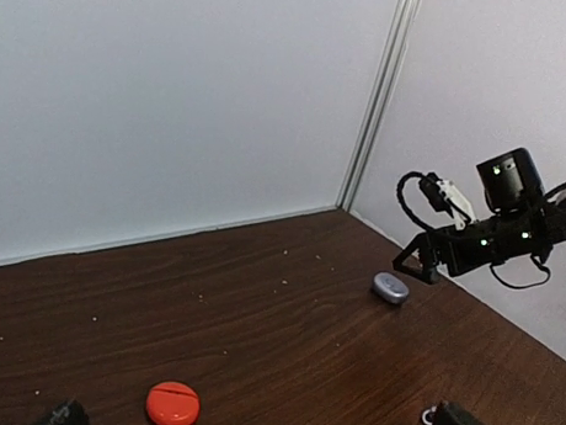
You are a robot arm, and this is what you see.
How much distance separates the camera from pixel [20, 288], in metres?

about 0.426 m

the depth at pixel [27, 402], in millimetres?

about 301 mm

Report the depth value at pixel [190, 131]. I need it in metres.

about 0.606 m

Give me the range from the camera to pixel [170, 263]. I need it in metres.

about 0.573 m

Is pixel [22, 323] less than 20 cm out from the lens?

no

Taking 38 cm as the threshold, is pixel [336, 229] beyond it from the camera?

yes

